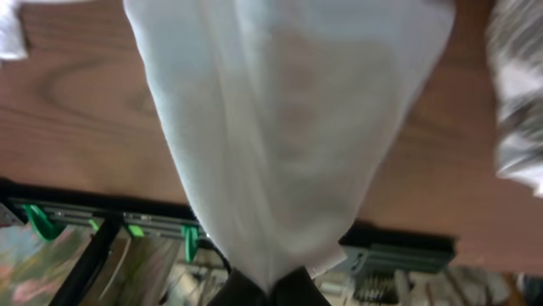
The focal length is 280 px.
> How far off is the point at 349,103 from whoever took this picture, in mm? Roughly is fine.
221
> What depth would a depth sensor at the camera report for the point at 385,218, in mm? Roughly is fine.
326
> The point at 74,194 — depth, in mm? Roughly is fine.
387
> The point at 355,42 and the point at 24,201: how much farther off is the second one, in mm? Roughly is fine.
187
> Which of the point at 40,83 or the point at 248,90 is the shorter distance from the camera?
point at 248,90
